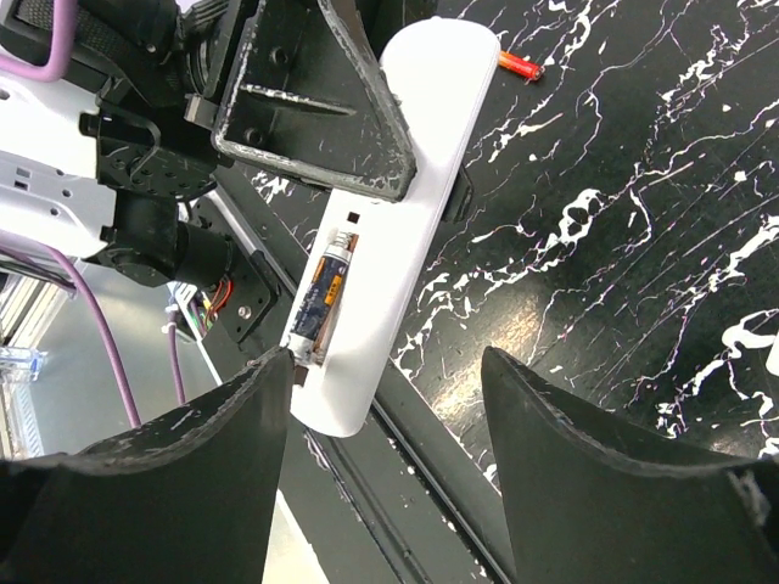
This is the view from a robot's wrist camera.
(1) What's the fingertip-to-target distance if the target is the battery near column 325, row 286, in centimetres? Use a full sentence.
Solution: The gap between the jaw tips and the battery near column 325, row 286 is about 3.3 cm.
